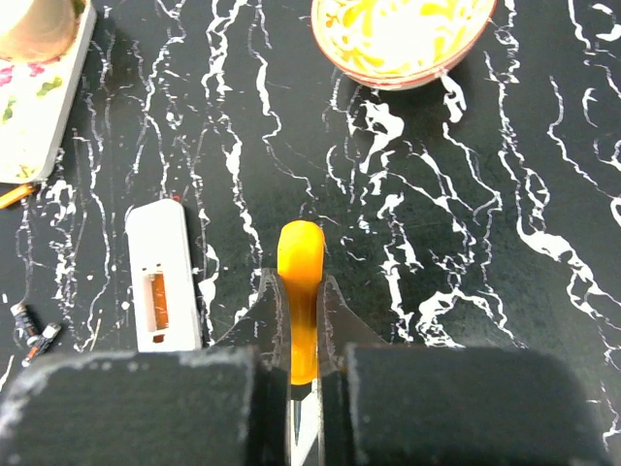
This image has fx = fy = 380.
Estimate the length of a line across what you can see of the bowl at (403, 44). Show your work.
Real size: about 9.6 cm
Edge pixels: (317, 45), (473, 45)
Apparent size = 473 - 317 = 156 px
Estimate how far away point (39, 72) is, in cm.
40.2
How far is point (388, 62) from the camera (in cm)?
27.9
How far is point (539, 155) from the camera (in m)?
0.252
